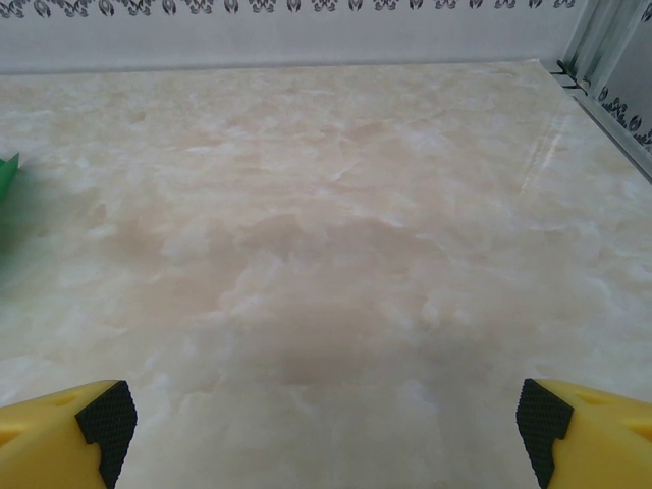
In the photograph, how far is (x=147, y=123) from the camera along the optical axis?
322mm

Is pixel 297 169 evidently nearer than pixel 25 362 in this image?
No

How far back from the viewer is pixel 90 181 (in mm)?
273

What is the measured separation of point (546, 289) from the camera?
213mm

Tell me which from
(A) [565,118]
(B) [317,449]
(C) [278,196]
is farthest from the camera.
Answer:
(A) [565,118]

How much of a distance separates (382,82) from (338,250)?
21.3cm

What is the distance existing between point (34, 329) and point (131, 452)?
0.087m

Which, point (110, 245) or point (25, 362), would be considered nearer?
point (25, 362)

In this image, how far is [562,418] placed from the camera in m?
0.078

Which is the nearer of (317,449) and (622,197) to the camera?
(317,449)

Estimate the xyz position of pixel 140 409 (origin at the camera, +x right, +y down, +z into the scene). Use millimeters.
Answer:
(-80, 69, 172)

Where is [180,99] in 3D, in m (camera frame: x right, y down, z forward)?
(-0.126, -0.130, 0.347)

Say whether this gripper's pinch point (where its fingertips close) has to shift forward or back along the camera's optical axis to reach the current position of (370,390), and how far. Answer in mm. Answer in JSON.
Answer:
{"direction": "forward", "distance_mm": 84}

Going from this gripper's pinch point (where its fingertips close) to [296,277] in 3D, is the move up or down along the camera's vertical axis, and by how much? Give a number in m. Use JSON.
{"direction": "up", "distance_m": 0.020}

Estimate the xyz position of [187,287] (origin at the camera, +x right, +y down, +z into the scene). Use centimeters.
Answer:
(-7.4, 2.1, 21.4)

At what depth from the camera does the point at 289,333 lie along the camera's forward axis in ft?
0.644

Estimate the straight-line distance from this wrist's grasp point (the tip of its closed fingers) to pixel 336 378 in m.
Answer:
0.091

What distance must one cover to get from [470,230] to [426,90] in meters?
0.177

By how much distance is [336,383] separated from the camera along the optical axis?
0.180 metres

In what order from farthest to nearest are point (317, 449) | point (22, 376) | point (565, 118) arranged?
point (565, 118) → point (22, 376) → point (317, 449)

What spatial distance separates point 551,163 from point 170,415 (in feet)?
0.955

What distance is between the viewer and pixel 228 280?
0.218 metres

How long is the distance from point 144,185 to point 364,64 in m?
0.261

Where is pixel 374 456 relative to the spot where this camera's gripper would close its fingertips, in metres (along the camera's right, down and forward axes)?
(0.019, 0.048, 0.066)

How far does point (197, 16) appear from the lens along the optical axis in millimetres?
377

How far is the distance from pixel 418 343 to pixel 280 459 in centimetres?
8.1

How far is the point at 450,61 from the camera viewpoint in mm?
415
